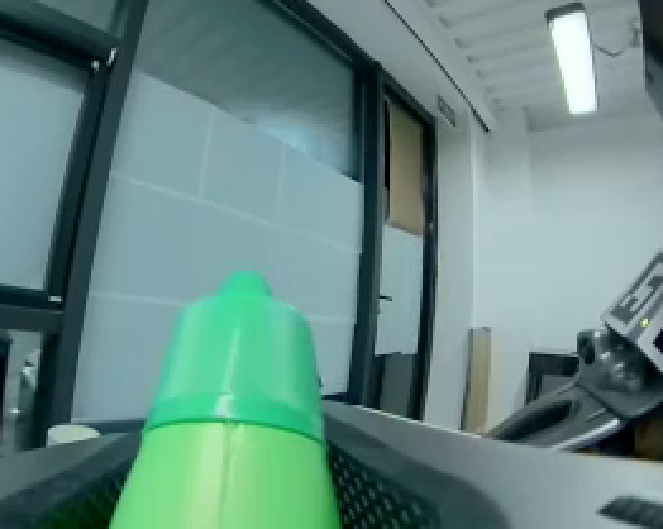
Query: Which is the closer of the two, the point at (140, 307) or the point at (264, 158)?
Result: Looking at the point at (140, 307) and the point at (264, 158), the camera sits closer to the point at (140, 307).
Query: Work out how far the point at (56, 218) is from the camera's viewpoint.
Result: Looking through the camera, the point at (56, 218) is about 89 centimeters away.
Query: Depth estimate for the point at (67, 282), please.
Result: Seen from the camera, the point at (67, 282) lies at a depth of 88 centimeters.
